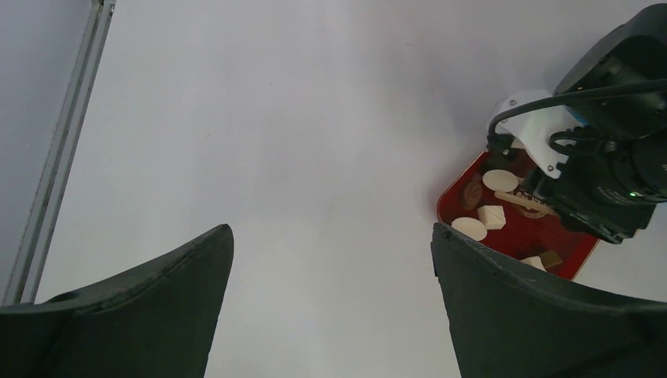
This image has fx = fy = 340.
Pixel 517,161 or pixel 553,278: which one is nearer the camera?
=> pixel 553,278
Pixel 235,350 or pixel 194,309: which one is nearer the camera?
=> pixel 194,309
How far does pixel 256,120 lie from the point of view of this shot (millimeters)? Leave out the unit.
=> 447
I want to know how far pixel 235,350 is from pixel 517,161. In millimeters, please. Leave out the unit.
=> 403
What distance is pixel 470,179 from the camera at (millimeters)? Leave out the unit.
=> 426
